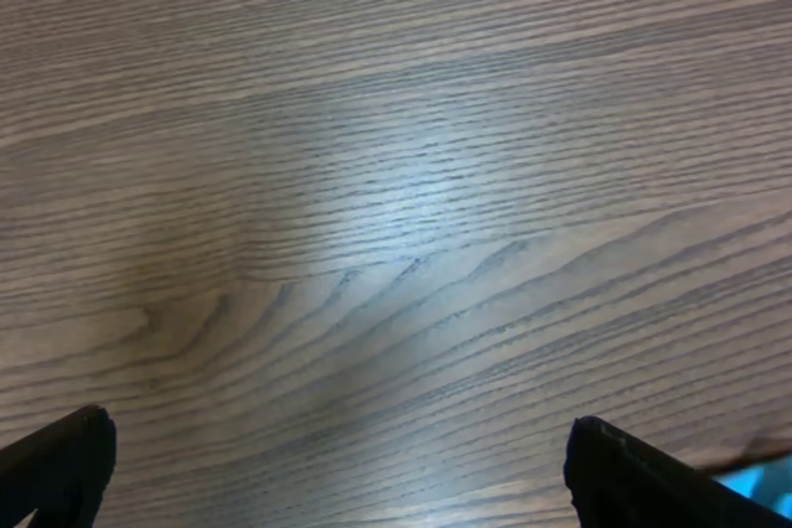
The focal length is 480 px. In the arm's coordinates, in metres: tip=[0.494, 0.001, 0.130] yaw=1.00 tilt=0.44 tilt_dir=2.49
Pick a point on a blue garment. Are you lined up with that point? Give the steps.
Blue garment: at (770, 477)
Going straight down, the gripper lands at: (329, 331)
Offset right in the image ≈ 0.225 m
Offset up in the image ≈ -0.074 m
Image right, in the arm's axes = (cos(yaw), sin(yaw)) = (cos(1.00), sin(1.00)) = (0.540, 0.841)
Image up, in the arm's axes = (-sin(yaw), cos(yaw)) = (-0.841, 0.540)
Move = offset right · image right + offset up · image up = 0.225 · (0.540, 0.841) + (-0.074) · (-0.841, 0.540) = (0.184, 0.149) m
Goal = tip + move = (0.494, 0.001) + (0.184, 0.149) = (0.678, 0.150) m
Distance to move = √(0.184² + 0.149²) = 0.237 m
Lined up (within 0.02 m)? 0.237 ≥ 0.02, so no
